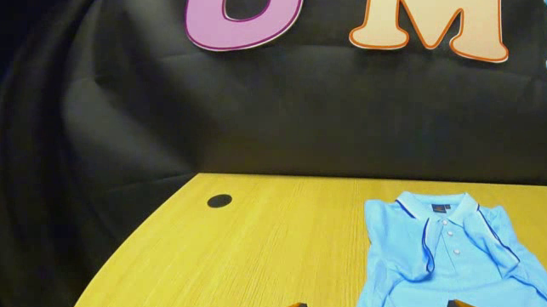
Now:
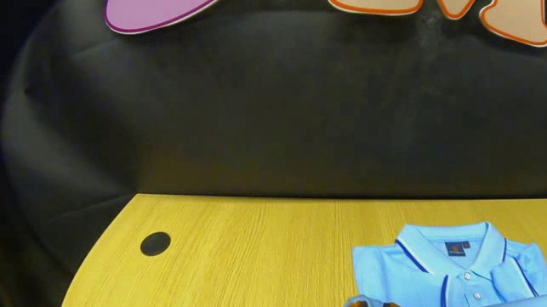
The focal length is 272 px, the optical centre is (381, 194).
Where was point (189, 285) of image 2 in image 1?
[247, 222]
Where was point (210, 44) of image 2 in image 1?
[274, 66]
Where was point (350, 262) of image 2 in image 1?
[362, 217]
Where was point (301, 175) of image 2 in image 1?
[332, 158]
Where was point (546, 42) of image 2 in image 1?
[504, 59]
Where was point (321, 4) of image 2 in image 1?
[345, 43]
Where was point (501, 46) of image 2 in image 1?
[468, 64]
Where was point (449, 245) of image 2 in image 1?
[435, 206]
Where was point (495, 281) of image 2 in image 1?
[465, 227]
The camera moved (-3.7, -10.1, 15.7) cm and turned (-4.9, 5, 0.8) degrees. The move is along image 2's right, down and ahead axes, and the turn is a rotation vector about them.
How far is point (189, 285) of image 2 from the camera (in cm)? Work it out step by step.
Match in image 1: (247, 222)
Lens distortion: too large to triangulate
Estimated depth ~ 24.9 cm
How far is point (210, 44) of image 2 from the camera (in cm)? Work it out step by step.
Match in image 1: (274, 66)
Lens distortion: too large to triangulate
Estimated depth ~ 23.2 cm
